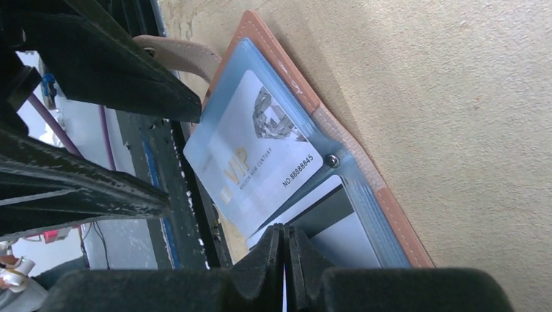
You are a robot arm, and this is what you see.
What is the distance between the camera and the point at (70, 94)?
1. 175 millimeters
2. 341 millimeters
1. 175 millimeters
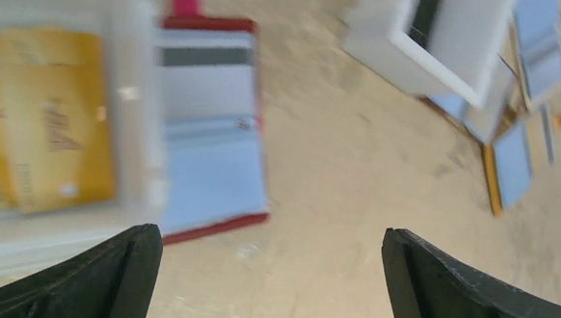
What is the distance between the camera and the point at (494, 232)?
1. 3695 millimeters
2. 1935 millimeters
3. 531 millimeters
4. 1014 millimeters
3. 531 millimeters
